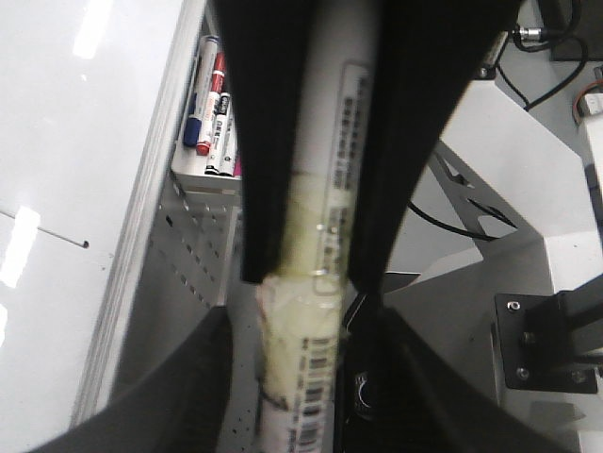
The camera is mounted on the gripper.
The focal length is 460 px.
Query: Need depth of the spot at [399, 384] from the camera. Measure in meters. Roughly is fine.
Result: Depth: 0.09 meters.
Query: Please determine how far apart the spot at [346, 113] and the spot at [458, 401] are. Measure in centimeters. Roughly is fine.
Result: Just about 5 centimeters.
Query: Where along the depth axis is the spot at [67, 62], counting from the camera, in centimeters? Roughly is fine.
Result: Looks like 31 centimeters.
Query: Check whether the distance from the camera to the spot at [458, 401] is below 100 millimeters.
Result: yes
